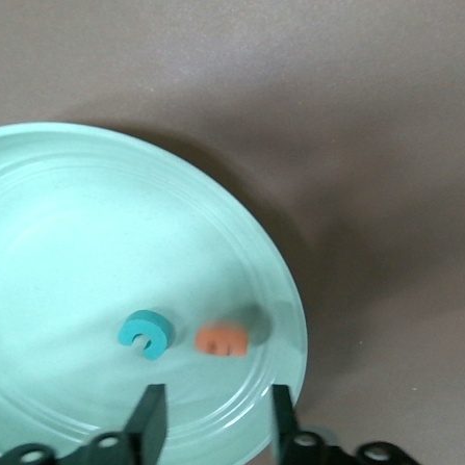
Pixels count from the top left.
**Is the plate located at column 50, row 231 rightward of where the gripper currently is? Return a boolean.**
false

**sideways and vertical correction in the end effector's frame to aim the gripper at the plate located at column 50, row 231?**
left by 7.6 centimeters, then up by 7.1 centimeters

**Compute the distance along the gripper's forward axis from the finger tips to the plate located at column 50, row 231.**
2.3 centimeters

